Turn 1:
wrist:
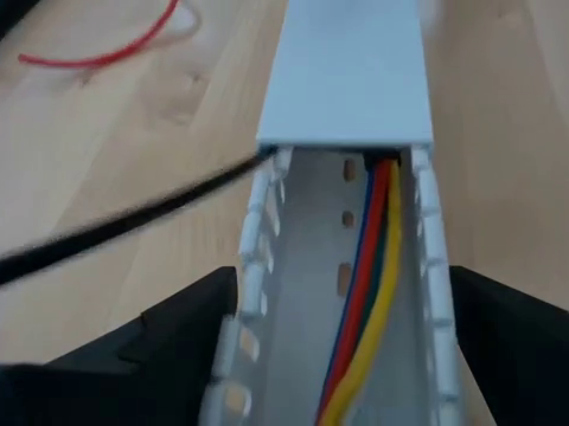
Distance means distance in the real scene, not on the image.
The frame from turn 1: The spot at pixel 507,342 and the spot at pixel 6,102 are 28.1 cm apart.
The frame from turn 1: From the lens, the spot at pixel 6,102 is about 23.8 cm away.
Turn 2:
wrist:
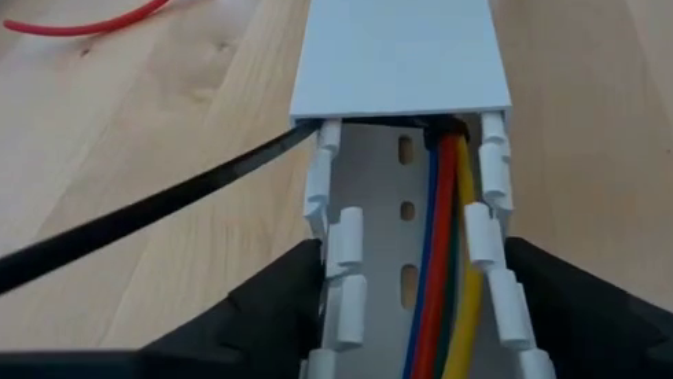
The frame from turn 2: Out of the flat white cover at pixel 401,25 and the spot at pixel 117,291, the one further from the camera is the spot at pixel 117,291.
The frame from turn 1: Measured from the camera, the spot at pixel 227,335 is 9.2 cm away.
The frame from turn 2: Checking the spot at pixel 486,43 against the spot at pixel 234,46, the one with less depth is the spot at pixel 486,43.
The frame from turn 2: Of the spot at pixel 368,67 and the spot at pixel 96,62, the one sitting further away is the spot at pixel 96,62.
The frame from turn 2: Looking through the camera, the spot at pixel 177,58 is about 21.3 cm away.
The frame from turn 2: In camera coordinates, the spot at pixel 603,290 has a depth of 7.3 cm.
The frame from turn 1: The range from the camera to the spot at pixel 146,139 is 19.9 cm.
